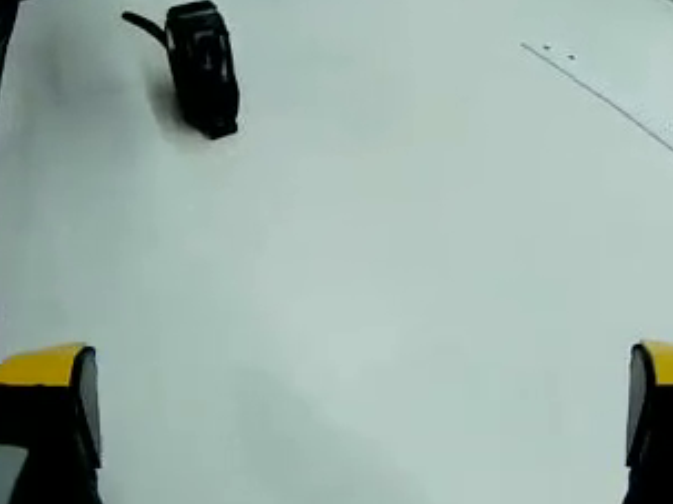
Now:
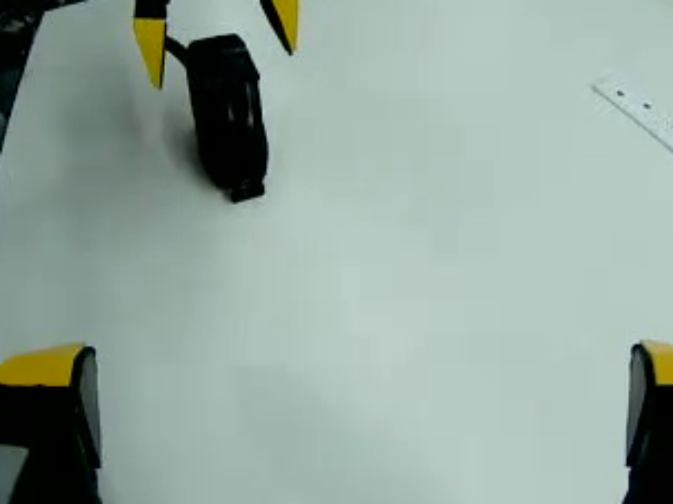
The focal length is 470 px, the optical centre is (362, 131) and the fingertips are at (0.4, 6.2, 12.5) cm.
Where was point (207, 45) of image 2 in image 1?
[182, 10]
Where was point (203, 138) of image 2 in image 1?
[183, 91]
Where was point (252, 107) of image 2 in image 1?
[225, 56]
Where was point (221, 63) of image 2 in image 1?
[194, 24]
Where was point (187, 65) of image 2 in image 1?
[162, 34]
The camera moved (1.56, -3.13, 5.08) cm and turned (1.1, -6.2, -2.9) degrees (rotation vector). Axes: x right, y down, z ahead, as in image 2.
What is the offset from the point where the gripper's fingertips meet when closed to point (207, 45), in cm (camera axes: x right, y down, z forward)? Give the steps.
Same point in image 1: (182, 10)
Lens distortion: too large to triangulate
Depth: about 30.4 cm
Right of the camera: about -10.6 cm
Down from the camera: about -5.9 cm
From the fingertips = (right, down, depth) - fingertips = (-10.6, -5.9, 30.4) - (0.4, 6.2, 12.5) = (-11.0, -12.1, 17.9) cm
Between the fingers? no
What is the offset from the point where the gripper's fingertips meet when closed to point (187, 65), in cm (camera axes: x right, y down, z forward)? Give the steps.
Same point in image 1: (162, 34)
Lens distortion: too large to triangulate
Depth: about 30.4 cm
Right of the camera: about -12.0 cm
Down from the camera: about -4.5 cm
From the fingertips = (right, down, depth) - fingertips = (-12.0, -4.5, 30.4) - (0.4, 6.2, 12.5) = (-12.4, -10.7, 17.9) cm
Between the fingers? no
